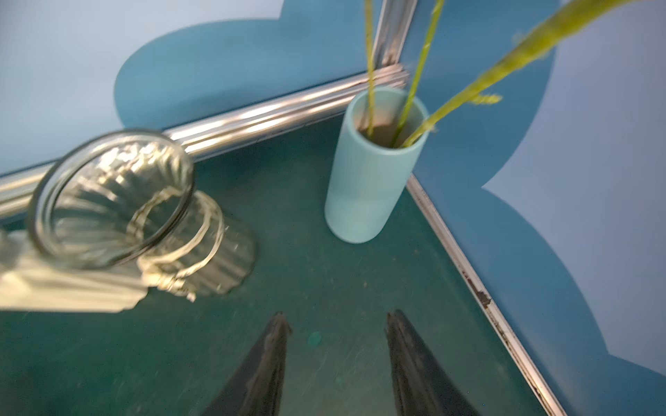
Operator: How far is it, along the gripper's heading, from the fingertips to the blue cylinder vase seen at (x=371, y=172) in inches? Round it.
Robot: Around 5 inches.
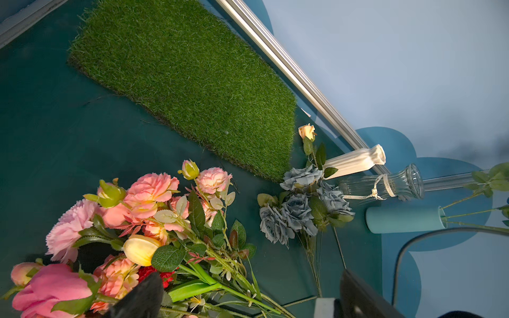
Operator: How far is it, along the gripper's heading, from the fingertips to the red flower seen at (x=168, y=276) in inches? Round it.
Robot: Around 4 inches.
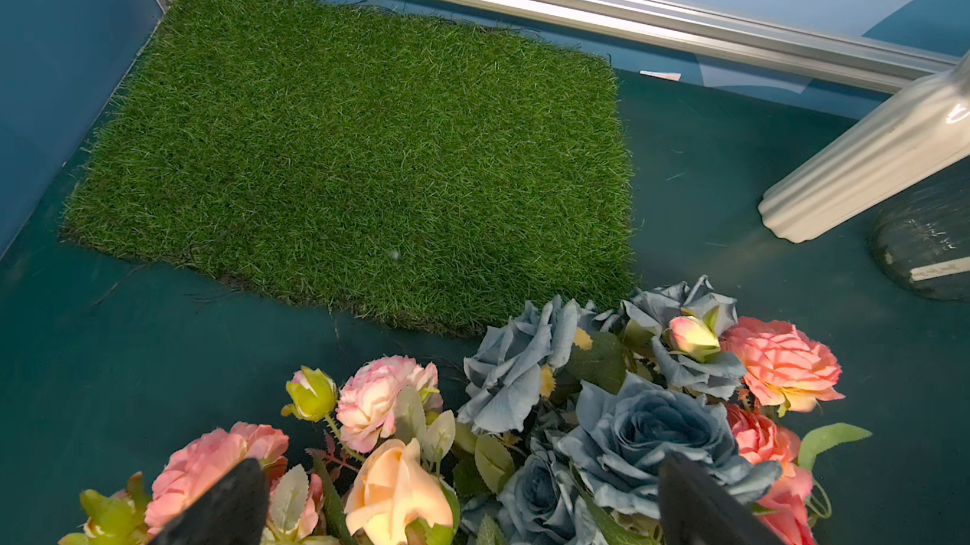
Operator: How far is it, along the gripper's heading, from the fingertips to the white ribbed vase seen at (x=871, y=164) in inches? Round it.
Robot: Around 9 inches.
